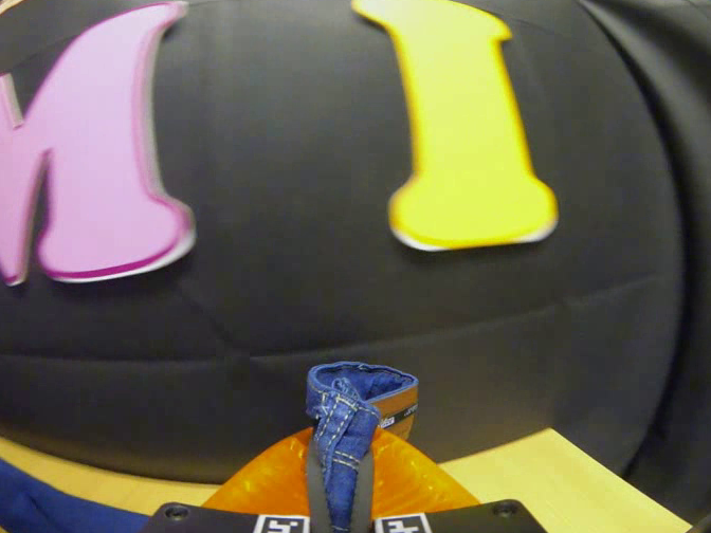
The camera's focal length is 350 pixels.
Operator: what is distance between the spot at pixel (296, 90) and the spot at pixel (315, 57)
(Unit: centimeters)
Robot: 4.2
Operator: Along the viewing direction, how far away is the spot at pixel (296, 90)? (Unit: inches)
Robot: 9.6
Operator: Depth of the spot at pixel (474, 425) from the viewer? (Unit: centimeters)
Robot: 36.9
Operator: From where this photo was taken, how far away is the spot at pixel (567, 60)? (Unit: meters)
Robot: 0.278
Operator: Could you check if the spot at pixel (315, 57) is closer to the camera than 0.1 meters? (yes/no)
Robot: no
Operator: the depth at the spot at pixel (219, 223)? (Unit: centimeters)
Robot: 25.9
